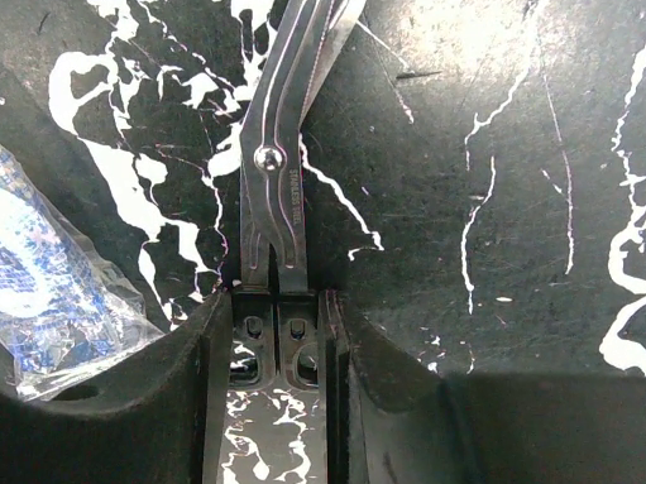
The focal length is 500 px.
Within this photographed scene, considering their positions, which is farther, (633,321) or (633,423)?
(633,321)

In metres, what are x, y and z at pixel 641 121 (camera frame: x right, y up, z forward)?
(0.073, 0.028, 0.117)

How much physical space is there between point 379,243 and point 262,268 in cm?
3.3

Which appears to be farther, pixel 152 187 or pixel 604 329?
pixel 604 329

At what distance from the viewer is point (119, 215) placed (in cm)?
13.1

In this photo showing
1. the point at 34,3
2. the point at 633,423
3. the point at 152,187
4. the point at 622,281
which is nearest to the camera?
the point at 633,423

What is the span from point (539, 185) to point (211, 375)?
0.091 metres

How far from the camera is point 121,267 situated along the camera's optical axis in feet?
0.467

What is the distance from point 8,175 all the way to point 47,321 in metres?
0.043

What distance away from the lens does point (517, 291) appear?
0.491ft

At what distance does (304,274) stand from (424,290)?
37mm

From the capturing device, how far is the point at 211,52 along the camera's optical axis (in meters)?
0.105

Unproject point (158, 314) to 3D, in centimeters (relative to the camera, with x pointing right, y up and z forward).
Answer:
(-5.2, -2.3, 15.4)

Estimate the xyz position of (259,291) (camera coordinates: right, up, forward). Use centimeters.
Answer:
(-1.8, -1.4, 14.2)

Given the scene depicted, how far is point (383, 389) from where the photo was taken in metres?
0.073

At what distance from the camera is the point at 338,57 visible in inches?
4.19

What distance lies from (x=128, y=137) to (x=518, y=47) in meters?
0.090

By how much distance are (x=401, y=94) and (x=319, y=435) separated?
141mm

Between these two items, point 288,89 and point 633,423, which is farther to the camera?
point 288,89

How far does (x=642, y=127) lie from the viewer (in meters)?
0.118

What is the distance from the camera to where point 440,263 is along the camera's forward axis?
0.468 ft

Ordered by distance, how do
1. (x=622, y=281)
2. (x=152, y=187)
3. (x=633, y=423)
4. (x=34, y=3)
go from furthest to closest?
(x=622, y=281), (x=152, y=187), (x=34, y=3), (x=633, y=423)

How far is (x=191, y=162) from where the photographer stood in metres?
0.121
